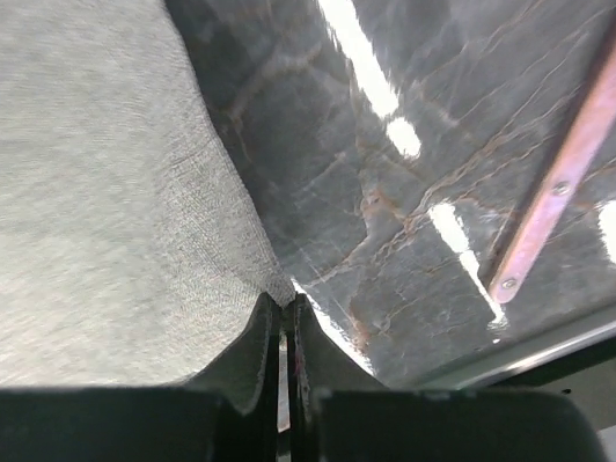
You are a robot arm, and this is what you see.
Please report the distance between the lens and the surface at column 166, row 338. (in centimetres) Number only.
20.2
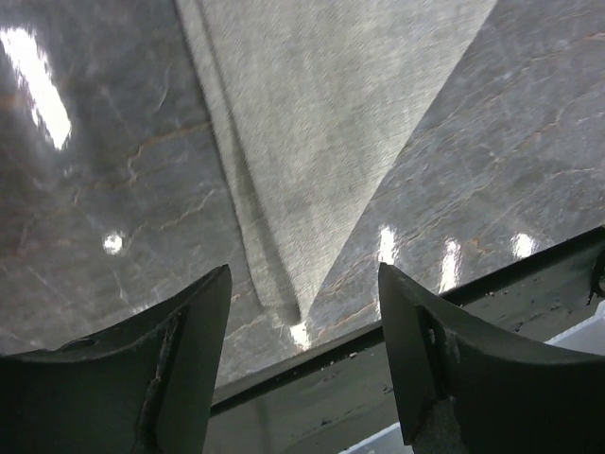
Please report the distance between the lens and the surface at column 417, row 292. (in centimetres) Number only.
11.2
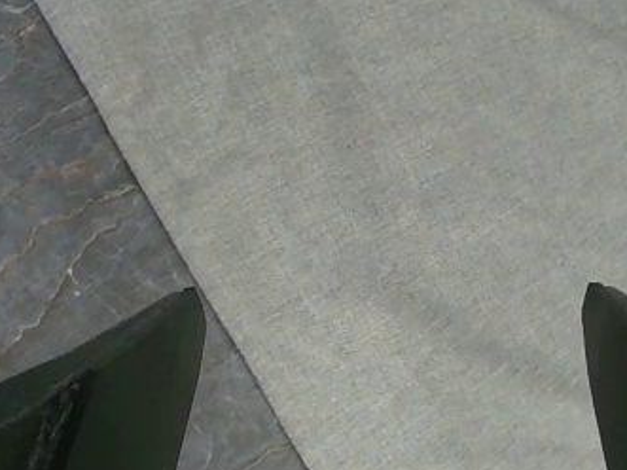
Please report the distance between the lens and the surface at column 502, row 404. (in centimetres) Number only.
39.2
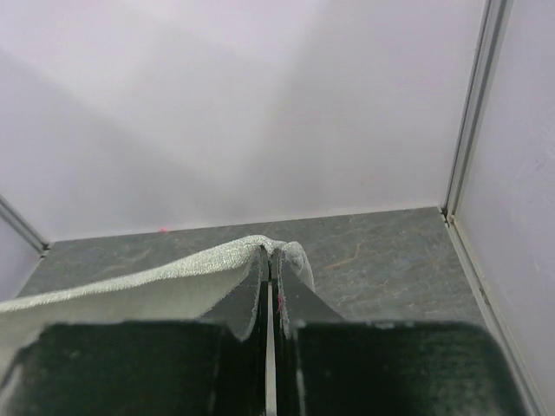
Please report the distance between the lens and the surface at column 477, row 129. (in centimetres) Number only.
68.2
